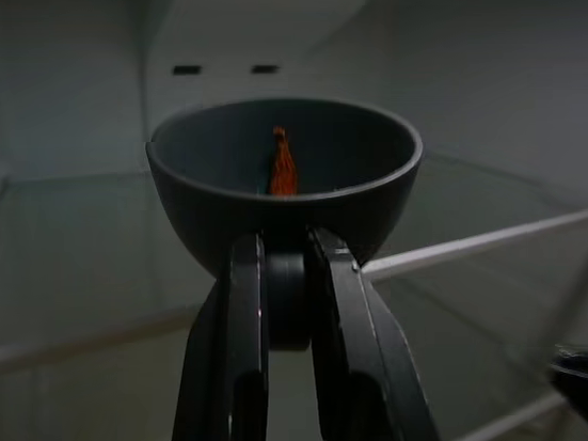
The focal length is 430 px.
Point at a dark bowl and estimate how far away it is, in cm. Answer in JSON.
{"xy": [205, 137], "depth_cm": 18.2}
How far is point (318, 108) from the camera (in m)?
0.184
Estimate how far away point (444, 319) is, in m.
0.468
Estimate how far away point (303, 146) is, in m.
0.190
